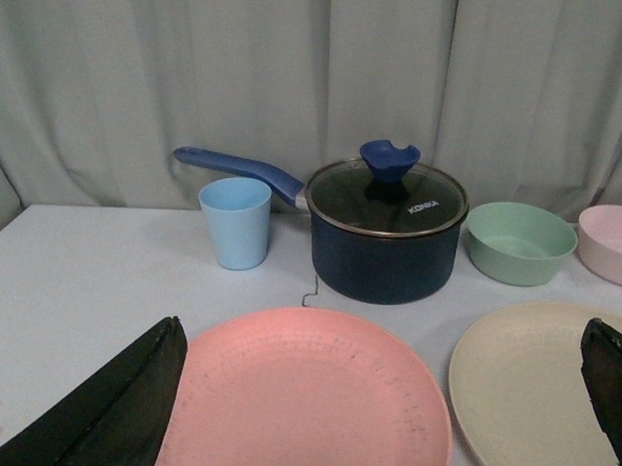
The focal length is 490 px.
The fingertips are 26.8 cm off the table.
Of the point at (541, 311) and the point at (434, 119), the point at (541, 311) is lower.
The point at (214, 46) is 22.3 cm above the table.
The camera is 34.0 cm above the table.
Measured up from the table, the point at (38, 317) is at 0.0 cm.
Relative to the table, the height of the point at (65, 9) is 25.5 cm.
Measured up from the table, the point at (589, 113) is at 15.6 cm.
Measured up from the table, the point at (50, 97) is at 15.8 cm.
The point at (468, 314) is 0.0 cm above the table.
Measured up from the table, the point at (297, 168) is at 7.8 cm.
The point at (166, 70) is 19.3 cm above the table.
